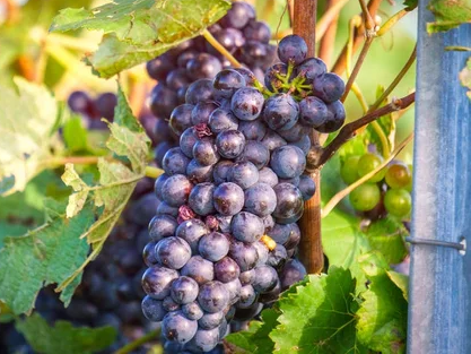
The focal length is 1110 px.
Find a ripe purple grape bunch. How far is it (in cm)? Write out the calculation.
Location: (235, 196)
Edges: (176, 350), (296, 35)
Size in pixels = sqrt((296 - 176)^2 + (350 - 35)^2) = 337 px
True size ≈ 15.1 cm
Distance = focal length * true size / size in pixels = 1110 * 15.1 / 337 = 49.7 cm
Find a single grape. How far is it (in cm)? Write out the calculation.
Location: (288, 204)
Edges: (288, 183), (288, 223)
Size in pixels = 223 - 183 = 40 px
True size ≈ 1.8 cm
Distance = focal length * true size / size in pixels = 1110 * 1.8 / 40 = 50.0 cm
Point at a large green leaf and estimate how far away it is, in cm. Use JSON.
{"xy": [42, 261], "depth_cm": 60.1}
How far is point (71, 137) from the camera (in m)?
0.701
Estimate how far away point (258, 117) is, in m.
0.501
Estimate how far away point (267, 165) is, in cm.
50.5
